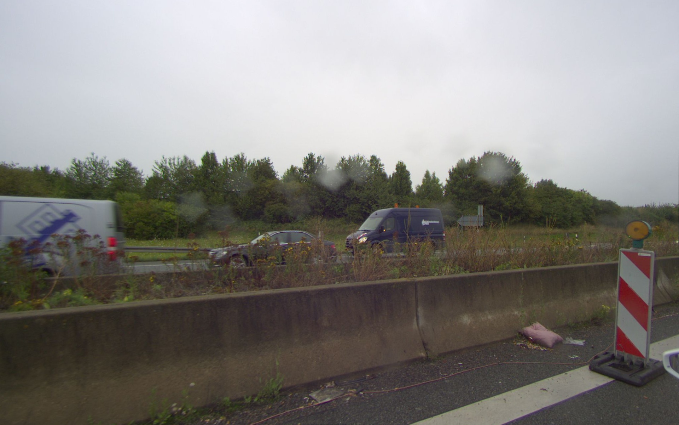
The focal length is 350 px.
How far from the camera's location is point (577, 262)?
5480 mm

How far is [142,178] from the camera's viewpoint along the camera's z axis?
211 feet

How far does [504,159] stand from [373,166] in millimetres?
19913

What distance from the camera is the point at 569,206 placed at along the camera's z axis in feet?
178

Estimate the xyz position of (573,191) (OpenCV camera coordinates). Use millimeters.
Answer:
(38259, -3723, 57633)

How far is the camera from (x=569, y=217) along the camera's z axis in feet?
177

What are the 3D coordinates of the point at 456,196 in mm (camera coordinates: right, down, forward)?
(17532, -2695, 53545)

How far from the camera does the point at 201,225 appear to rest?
268 inches

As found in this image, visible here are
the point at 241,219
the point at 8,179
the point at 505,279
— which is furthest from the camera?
the point at 8,179

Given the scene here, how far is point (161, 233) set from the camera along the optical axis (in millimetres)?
6406

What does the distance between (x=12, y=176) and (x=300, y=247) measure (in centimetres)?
3451

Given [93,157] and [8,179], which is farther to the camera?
[93,157]

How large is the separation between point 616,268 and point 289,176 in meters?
55.6

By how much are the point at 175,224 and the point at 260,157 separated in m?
59.5

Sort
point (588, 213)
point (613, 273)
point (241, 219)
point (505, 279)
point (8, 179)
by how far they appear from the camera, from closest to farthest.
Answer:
point (613, 273) → point (505, 279) → point (241, 219) → point (8, 179) → point (588, 213)

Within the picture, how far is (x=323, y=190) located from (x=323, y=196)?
80 cm

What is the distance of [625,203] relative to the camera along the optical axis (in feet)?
226

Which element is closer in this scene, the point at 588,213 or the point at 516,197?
the point at 516,197

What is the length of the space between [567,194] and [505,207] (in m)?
15.4

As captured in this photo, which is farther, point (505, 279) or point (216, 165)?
point (216, 165)

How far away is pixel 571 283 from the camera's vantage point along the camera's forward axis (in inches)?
207

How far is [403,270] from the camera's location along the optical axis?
477cm

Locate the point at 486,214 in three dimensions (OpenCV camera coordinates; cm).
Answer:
(2120, -15, 5096)
